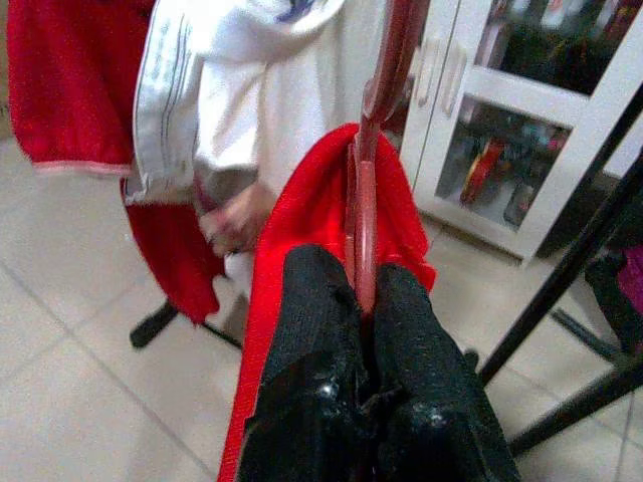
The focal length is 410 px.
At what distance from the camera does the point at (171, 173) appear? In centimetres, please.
Approx. 43.4 cm.
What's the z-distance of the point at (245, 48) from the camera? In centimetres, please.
Approx. 34.9 cm.
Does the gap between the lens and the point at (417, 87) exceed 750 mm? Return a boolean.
True
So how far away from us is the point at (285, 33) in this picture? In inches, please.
Approx. 13.8 in.
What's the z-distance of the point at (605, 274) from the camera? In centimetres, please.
Approx. 101.1 cm.
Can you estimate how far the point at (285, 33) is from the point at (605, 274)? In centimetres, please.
Approx. 102.9 cm.
